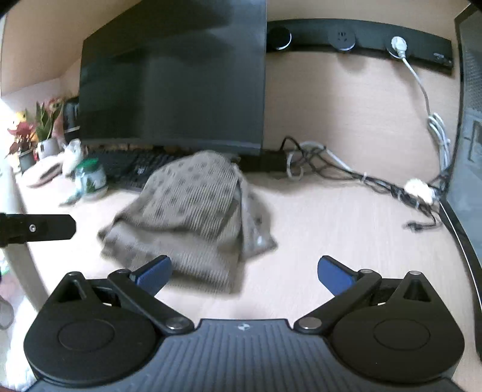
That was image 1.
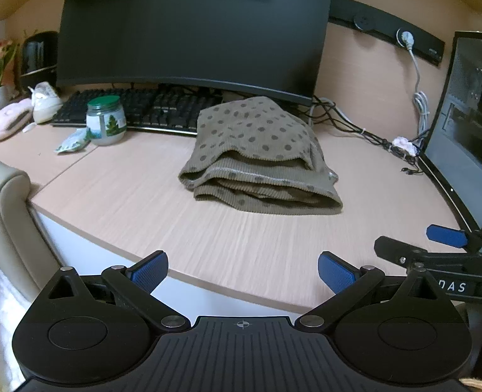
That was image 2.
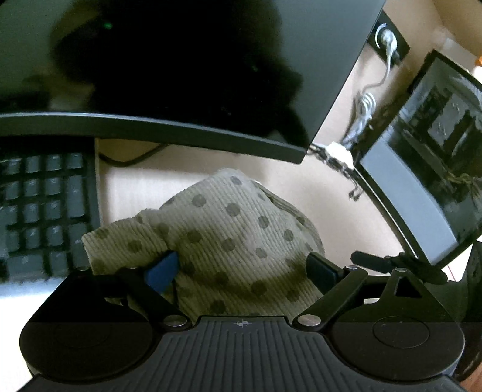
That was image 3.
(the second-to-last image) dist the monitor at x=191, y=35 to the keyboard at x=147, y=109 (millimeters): 186
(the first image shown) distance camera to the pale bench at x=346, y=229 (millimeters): 292
